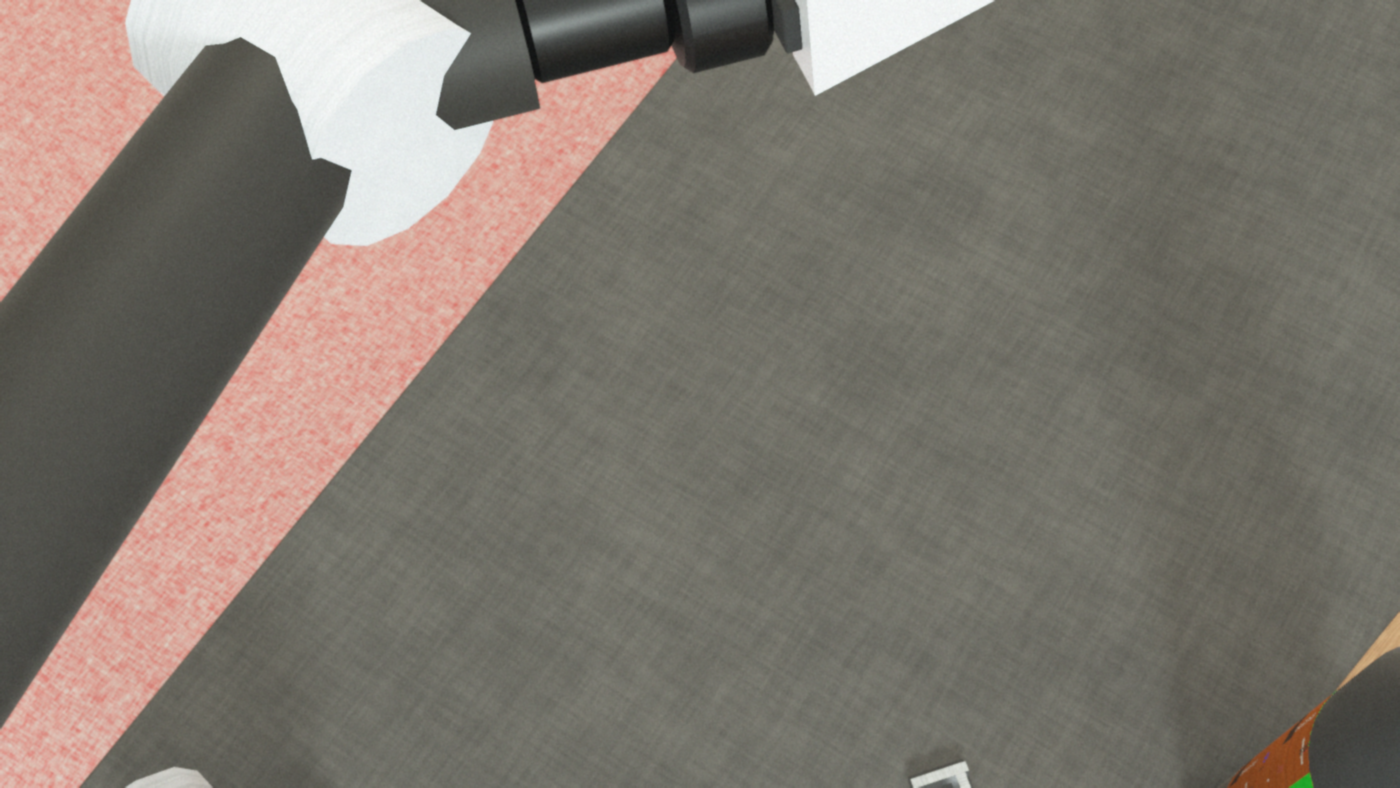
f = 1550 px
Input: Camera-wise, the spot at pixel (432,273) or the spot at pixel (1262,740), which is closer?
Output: the spot at pixel (1262,740)
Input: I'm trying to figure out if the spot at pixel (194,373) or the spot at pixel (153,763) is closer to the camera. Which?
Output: the spot at pixel (194,373)
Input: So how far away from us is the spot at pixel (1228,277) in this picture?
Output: about 838 mm
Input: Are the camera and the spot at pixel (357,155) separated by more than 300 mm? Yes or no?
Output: yes
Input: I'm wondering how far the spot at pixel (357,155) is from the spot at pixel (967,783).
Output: about 399 mm
